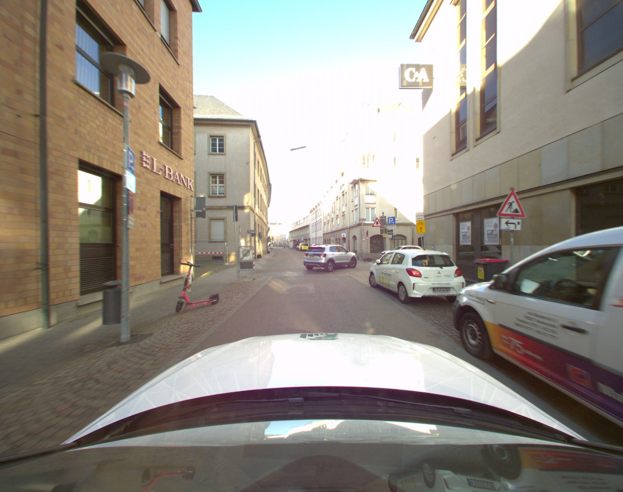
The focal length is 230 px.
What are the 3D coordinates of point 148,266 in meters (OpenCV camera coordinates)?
(-5.43, 0.71, 7.58)

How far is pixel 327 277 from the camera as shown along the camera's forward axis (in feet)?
36.9

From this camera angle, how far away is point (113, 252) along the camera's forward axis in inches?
263

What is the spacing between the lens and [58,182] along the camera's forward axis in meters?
4.82

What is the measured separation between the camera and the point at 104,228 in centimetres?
673

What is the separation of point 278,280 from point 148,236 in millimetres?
5009

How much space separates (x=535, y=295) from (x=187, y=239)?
11.1m

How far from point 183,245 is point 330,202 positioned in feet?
99.0

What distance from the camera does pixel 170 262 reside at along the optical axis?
31.4ft

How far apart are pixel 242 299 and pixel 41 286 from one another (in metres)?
4.03

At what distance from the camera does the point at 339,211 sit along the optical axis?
105ft

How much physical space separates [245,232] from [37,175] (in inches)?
704

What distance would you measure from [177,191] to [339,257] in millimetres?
8988

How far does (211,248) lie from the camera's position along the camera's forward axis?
2202 centimetres

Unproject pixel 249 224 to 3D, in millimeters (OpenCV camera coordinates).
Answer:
(-6325, -1868, 22368)

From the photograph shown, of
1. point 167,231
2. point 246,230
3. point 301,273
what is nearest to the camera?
point 167,231

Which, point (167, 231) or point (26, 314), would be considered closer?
point (26, 314)

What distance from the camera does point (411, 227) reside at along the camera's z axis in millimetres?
23636

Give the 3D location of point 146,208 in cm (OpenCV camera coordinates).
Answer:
(-543, -115, 746)

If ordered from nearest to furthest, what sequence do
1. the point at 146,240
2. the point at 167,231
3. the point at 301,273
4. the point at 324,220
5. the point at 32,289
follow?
the point at 32,289 < the point at 146,240 < the point at 167,231 < the point at 301,273 < the point at 324,220

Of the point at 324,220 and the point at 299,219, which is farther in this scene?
the point at 299,219

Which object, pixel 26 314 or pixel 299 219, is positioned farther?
pixel 299 219

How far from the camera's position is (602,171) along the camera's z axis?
4.59 m
